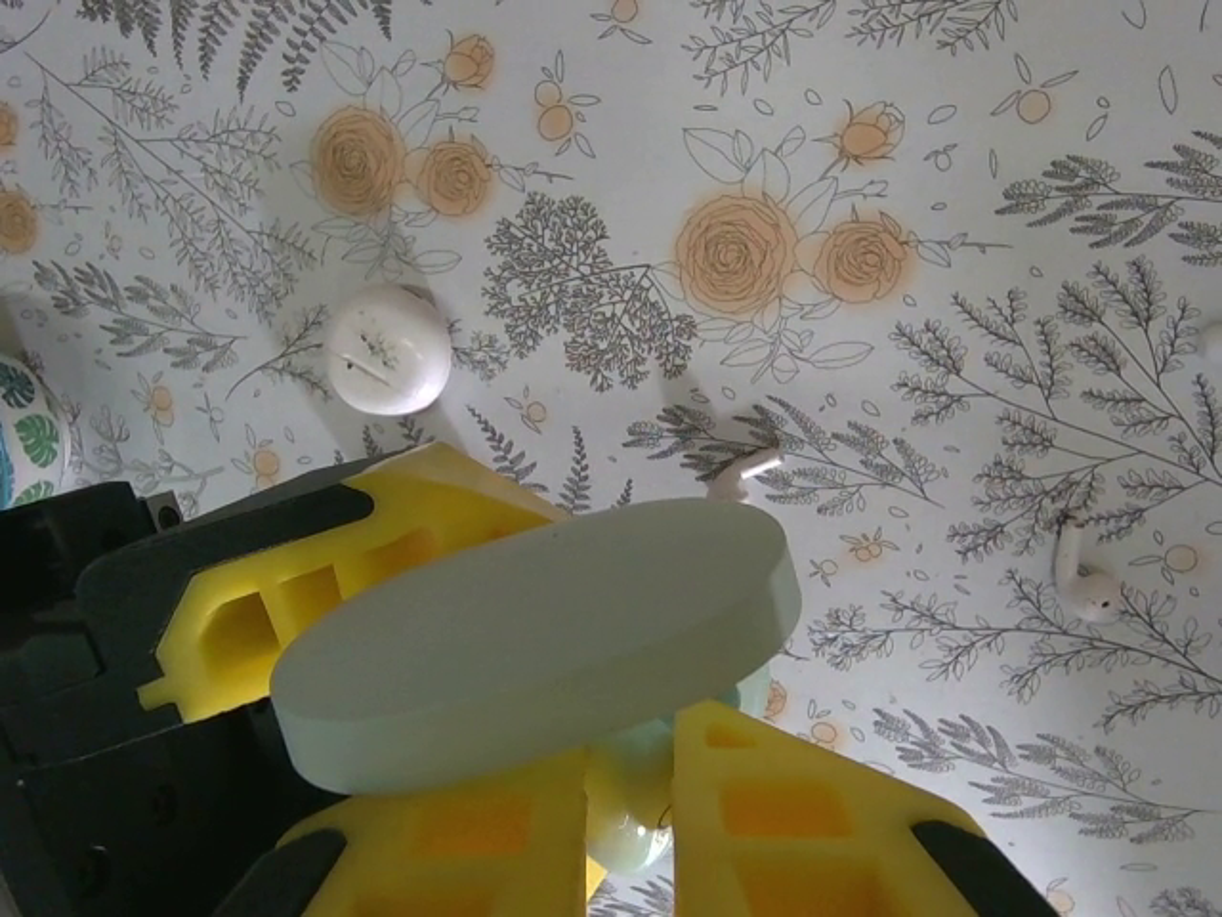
Toward which side of the frame must the earbud be moved to get to the open lid? Say left or right.
Answer:
left
With fingers that open to 3 centimeters, is the white oval case @ [386, 348] too wide for the gripper to close around it? (yes/no)
Answer:
yes
I need the earbud at the white oval case @ [386, 348]. Do I move it left or right in the picture?
Answer:
left
